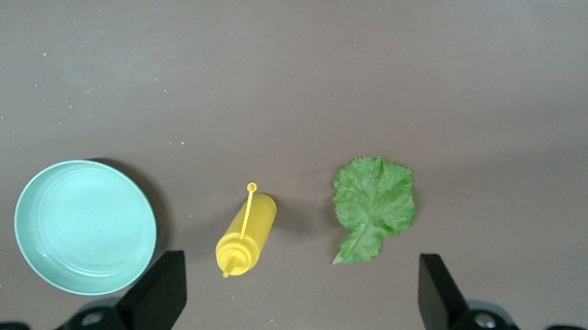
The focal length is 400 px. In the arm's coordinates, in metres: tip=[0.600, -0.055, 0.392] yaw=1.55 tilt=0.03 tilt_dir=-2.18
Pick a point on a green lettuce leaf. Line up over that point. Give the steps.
Green lettuce leaf: pixel (374, 203)
Spot straight below the gripper: (329, 133)
Offset right in the picture: about 0.062 m
Offset up in the picture: about -0.098 m
Picture right, in the arm's axes = (cos(yaw), sin(yaw)) = (cos(1.55), sin(1.55)) = (0.021, 1.000)
Picture up, in the arm's axes = (-sin(yaw), cos(yaw)) = (-1.000, 0.021)
Move = offset right * picture right + offset up * picture up = 0.062 * (0.021, 1.000) + (-0.098) * (-1.000, 0.021) = (0.099, 0.060) m
New position = tip + move = (0.600, -0.055) + (0.099, 0.060) = (0.699, 0.005) m
Length of the move = sqrt(0.099^2 + 0.060^2) = 0.116 m
Lined up already (within 0.02 m)? 0.116 >= 0.02, so no
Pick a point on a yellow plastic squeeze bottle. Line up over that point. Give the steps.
Yellow plastic squeeze bottle: pixel (239, 249)
Spot straight below the gripper: (329, 133)
Offset right in the picture: about -0.093 m
Offset up in the picture: about -0.103 m
Picture right, in the arm's axes = (cos(yaw), sin(yaw)) = (cos(1.55), sin(1.55)) = (0.021, 1.000)
Picture up, in the arm's axes = (-sin(yaw), cos(yaw)) = (-1.000, 0.021)
Move = offset right * picture right + offset up * picture up = -0.093 * (0.021, 1.000) + (-0.103) * (-1.000, 0.021) = (0.101, -0.095) m
New position = tip + move = (0.600, -0.055) + (0.101, -0.095) = (0.701, -0.150) m
Length of the move = sqrt(0.101^2 + (-0.095)^2) = 0.139 m
Lined up already (within 0.02 m)? 0.139 >= 0.02, so no
